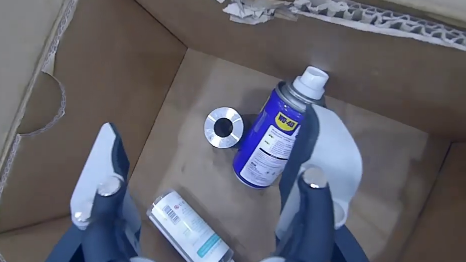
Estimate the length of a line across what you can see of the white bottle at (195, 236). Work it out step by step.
Physical size: about 3.8 cm
Edges: (178, 252), (208, 225)
Size in the image = sqrt((208 - 178)^2 + (252 - 225)^2) = 40 px
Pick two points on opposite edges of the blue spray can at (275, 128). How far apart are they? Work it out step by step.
Physical size: about 11.6 cm
Edges: (246, 184), (309, 66)
Size in the image = sqrt((309 - 246)^2 + (184 - 66)^2) = 134 px
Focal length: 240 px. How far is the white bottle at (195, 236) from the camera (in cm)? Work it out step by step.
Depth = focal length * physical size / size in the image = 240 * 3.8 / 40 = 22.8 cm
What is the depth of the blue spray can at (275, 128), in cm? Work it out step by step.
Depth = focal length * physical size / size in the image = 240 * 11.6 / 134 = 20.8 cm
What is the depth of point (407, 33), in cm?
10.2
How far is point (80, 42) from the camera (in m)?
0.195
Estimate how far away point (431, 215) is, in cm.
19.4
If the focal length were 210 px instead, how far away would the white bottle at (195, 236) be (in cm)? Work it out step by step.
Depth = focal length * physical size / size in the image = 210 * 3.8 / 40 = 19.9 cm
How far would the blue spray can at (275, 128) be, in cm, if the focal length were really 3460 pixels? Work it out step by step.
Depth = focal length * physical size / size in the image = 3460 * 11.6 / 134 = 299.5 cm
